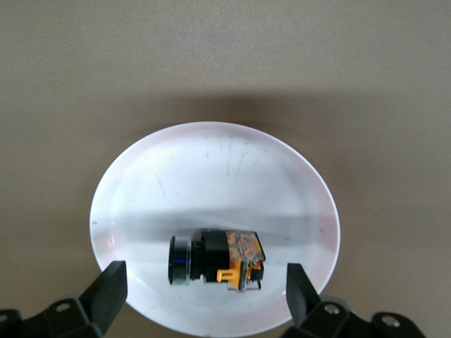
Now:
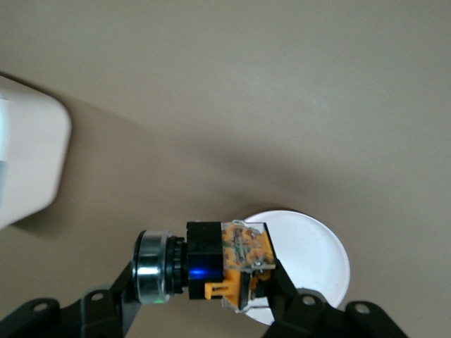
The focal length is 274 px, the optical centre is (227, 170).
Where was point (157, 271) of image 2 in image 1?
moved
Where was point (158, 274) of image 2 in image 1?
moved
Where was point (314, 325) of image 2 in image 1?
on the gripper
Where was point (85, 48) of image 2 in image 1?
out of view
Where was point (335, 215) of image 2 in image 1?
[275, 99]
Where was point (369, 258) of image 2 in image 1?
[369, 157]
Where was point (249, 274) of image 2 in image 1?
moved
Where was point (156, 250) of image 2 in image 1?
moved
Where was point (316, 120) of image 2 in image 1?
out of view
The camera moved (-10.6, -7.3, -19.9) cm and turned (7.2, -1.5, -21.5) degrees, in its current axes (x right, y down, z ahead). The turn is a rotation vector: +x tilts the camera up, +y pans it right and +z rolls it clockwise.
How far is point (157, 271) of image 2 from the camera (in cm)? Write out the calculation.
Match in image 1: it moved, so can't triangulate
Estimated depth ≈ 12.2 cm
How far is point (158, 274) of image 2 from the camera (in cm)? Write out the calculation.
Match in image 1: it moved, so can't triangulate
Estimated depth ≈ 12.2 cm
